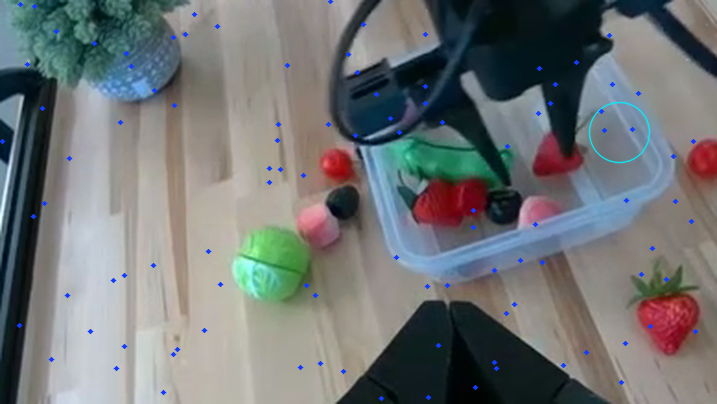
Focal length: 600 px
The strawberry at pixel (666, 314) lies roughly 256mm from the fingertips.
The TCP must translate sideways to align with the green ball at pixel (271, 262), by 100mm left.
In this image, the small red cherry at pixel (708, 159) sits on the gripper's right.
